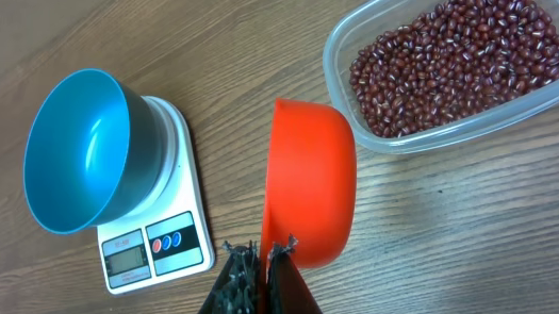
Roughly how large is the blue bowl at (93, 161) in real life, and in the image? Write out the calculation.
True span ≈ 16.3 cm
Edges: (41, 224), (134, 93)
Apparent span = √((134 − 41)² + (224 − 93)²) = 161 px
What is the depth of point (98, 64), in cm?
52.2
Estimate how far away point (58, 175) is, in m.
0.396
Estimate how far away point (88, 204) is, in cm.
39.1
